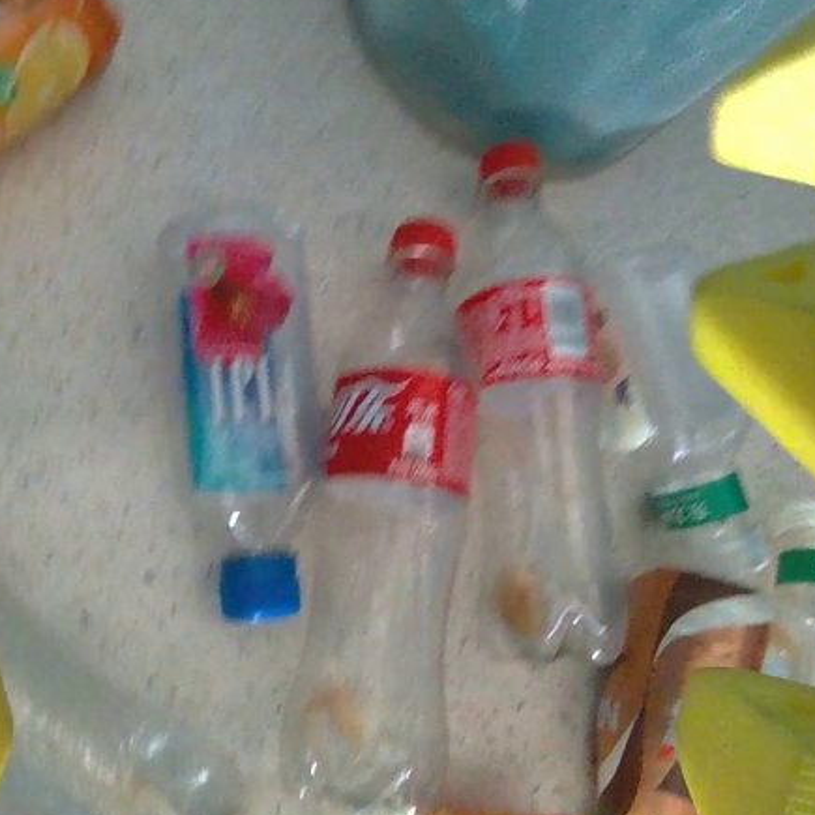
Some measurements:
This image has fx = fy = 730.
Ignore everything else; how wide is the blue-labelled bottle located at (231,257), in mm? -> Around 49mm
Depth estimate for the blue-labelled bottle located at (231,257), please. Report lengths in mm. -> Around 278mm
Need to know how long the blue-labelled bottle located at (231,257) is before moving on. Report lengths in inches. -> Around 6.3in
